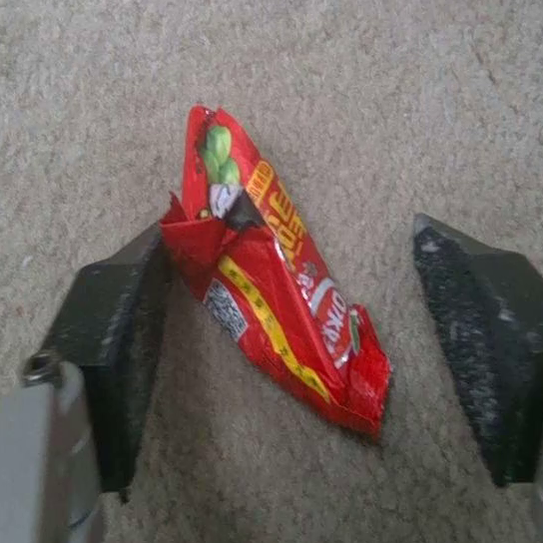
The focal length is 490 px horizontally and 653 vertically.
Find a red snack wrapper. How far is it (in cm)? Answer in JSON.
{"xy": [245, 254], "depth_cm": 12.1}
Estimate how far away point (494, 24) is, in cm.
17.5
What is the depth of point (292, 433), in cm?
12.7
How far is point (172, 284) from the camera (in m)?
0.134
